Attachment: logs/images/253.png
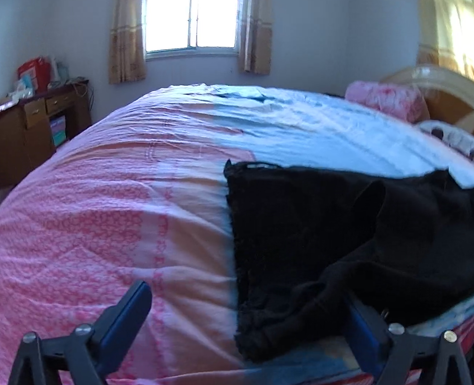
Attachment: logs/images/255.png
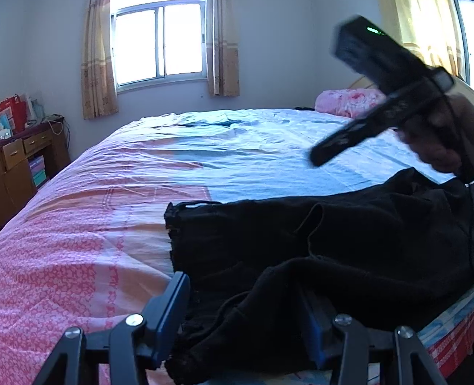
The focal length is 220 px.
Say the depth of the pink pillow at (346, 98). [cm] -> Approximately 134.7 centimetres.
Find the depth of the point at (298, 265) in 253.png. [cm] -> Approximately 13.0 centimetres.
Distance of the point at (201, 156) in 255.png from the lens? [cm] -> Around 43.0 centimetres.
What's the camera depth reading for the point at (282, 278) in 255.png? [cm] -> 9.2 centimetres from the camera.
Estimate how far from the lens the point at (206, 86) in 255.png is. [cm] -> Depth: 213.5 centimetres.
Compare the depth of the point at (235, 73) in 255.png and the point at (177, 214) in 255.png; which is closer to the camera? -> The point at (177, 214) in 255.png is nearer.
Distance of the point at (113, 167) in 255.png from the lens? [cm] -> Estimated at 33.7 centimetres.
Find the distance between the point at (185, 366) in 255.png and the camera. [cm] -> 8.0 centimetres, roughly.
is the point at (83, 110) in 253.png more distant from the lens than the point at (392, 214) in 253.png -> yes
